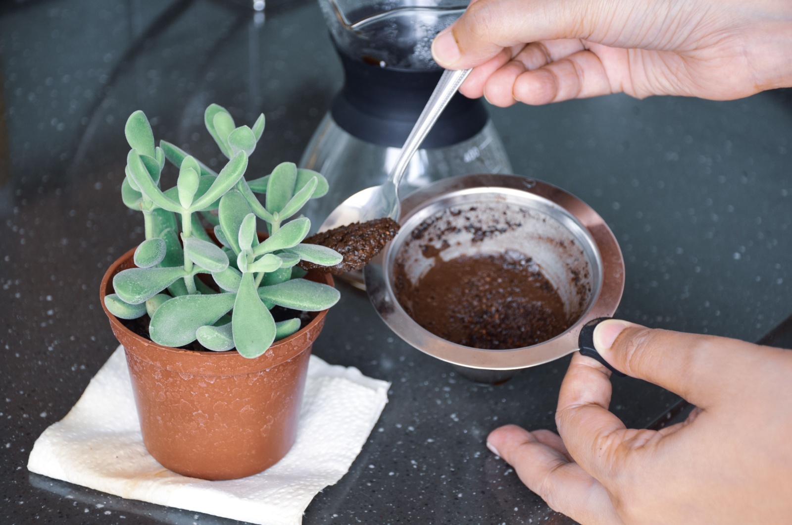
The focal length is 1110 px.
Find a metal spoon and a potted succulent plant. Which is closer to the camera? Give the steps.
Metal spoon: pixel (389, 189), depth ≈ 54.6 cm
Potted succulent plant: pixel (218, 304), depth ≈ 43.3 cm
Compare the depths: 43.3 < 54.6
Closer to the camera: potted succulent plant
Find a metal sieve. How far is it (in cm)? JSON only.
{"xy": [505, 232], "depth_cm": 57.4}
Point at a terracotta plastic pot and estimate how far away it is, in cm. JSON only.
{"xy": [216, 398], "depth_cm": 45.2}
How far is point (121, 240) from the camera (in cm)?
61.8
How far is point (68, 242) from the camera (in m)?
0.609
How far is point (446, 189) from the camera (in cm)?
56.8
